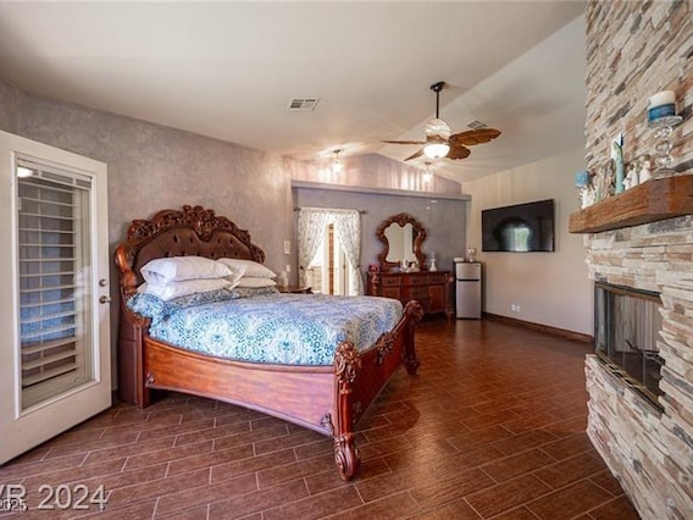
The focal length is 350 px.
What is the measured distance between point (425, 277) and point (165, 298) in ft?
14.9

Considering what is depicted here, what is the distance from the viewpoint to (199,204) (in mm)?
3975

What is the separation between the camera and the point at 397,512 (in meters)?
1.70

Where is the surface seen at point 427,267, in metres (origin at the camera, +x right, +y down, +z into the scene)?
(1.57, 0.15, 6.69)

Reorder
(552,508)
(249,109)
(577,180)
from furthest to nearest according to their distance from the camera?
(249,109) → (577,180) → (552,508)

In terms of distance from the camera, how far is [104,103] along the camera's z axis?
3064mm

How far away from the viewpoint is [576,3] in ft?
7.86

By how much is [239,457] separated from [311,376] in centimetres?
69

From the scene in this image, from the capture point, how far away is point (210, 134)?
13.1 ft

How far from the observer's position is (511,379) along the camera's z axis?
3.43 meters

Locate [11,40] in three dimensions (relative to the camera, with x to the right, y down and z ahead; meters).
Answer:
(-2.06, -1.35, 2.17)

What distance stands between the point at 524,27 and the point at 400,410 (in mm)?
3111

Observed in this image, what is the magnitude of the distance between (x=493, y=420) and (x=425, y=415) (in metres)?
0.50

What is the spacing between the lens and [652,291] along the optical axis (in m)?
1.58

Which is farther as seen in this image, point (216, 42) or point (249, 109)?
point (249, 109)

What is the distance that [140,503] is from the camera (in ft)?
5.85

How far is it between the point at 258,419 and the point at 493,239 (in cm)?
511

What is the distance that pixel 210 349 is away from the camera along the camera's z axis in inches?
103

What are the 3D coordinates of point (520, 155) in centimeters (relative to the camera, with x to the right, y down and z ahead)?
(268, -160, 533)

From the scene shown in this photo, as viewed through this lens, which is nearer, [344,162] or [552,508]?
[552,508]

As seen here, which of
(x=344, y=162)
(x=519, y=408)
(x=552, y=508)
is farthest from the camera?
(x=344, y=162)

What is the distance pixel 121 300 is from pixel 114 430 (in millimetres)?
1079
